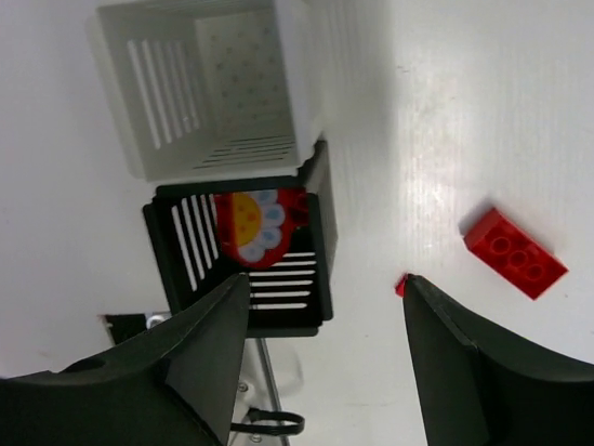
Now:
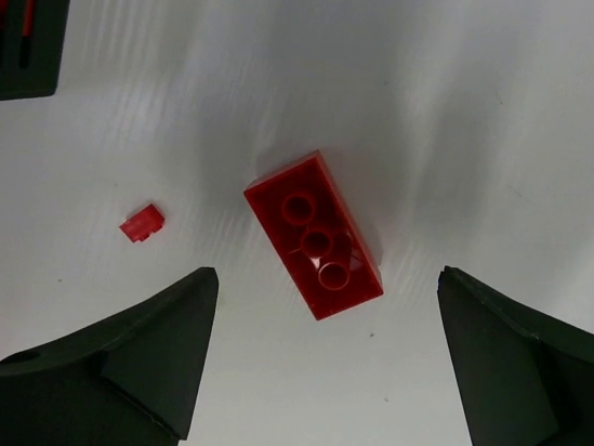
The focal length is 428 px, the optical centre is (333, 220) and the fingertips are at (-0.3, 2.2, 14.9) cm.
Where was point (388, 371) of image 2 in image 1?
[588, 314]
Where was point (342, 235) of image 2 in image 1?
[531, 249]
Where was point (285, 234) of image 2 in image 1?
[497, 261]
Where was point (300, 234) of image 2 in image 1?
[506, 258]
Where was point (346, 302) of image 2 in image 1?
[547, 284]
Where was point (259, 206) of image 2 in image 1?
[478, 253]
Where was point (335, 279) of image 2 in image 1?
[536, 273]
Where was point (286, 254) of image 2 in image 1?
[502, 271]
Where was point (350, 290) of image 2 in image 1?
[546, 276]
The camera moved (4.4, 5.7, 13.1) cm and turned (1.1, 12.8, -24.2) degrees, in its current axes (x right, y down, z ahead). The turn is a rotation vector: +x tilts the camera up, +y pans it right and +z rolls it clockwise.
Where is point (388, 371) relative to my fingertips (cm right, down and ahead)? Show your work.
Same point in image 1: (588, 314)
Lens distortion: small, but the parallax is too slight for a reliable depth
Estimated depth: about 21.3 cm
Right of the camera = (x - centre x) * depth / focal length = (388 - 333) * 21.3 / 428 = 2.7 cm
Down from the camera = (y - centre y) * depth / focal length = (371 - 220) * 21.3 / 428 = 7.5 cm
From the fingertips = (right, down, depth) - fingertips = (2.7, 7.5, 21.3) - (-0.3, 2.2, 14.9) = (3.0, 5.3, 6.4) cm
Between the fingers? no
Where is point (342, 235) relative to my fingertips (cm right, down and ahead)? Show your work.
Same point in image 1: (531, 249)
Lens distortion: small
Corrected for the turn = (531, 249) rotated by (-1.1, -12.8, 24.2) degrees = (399, 309)
Disparity in y = 309 - 235 = 74 px
Pixels from centre = 309 - 220 = 89 px
Depth = (focal length * move down - pixels from centre * move ahead) / disparity = (428 * 5.7 - 89 * 13.1) / 74 = (2439.6 - 1165.9) / 74 = 1273.7 / 74 = 17.2 cm
Right of the camera = (x - centre x) * depth / focal length = (342 - 333) * 17.2 / 428 = 0.4 cm
Down from the camera = (y - centre y) * depth / focal length = (235 - 220) * 17.2 / 428 = 0.6 cm
From the fingertips = (right, down, depth) - fingertips = (0.4, 0.6, 17.2) - (-0.3, 2.2, 14.9) = (0.7, -1.6, 2.3) cm
Between the fingers? no
